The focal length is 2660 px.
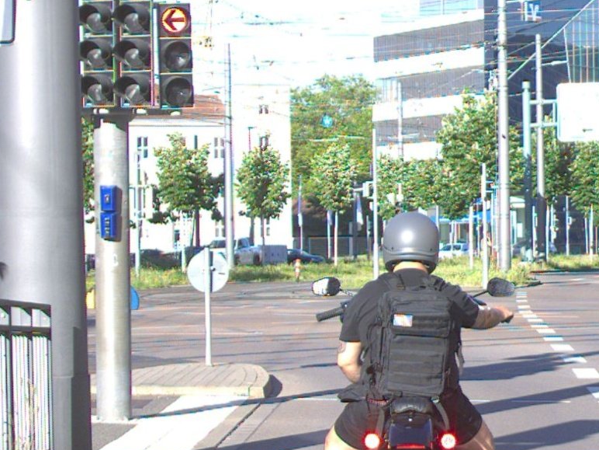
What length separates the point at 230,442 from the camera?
18.4m

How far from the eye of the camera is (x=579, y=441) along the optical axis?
18745mm

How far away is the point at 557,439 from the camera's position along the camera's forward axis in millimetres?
18963

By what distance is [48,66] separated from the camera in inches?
474

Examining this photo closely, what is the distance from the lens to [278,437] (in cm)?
1902

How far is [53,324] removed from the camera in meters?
14.6

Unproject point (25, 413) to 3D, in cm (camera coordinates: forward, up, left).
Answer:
(1361, -95, 139)

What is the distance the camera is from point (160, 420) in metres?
20.5

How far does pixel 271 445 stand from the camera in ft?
60.5

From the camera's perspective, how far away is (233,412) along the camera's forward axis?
2150 centimetres
